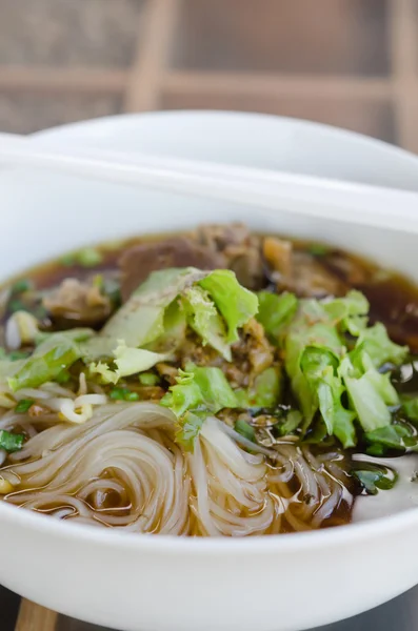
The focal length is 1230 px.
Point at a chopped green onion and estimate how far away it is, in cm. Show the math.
Position in the image: (374, 480)
Opposite edges: (352, 473), (394, 484)
Apparent size = √((394 - 352)² + (484 - 473)²) = 43 px
Actual size ≈ 1.7 cm
Distance = focal length × actual size / apparent size = 1230 × 1.7 / 43 = 48.6 cm
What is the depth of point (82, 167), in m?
0.565
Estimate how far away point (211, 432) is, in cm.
48.2
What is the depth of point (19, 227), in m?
0.615
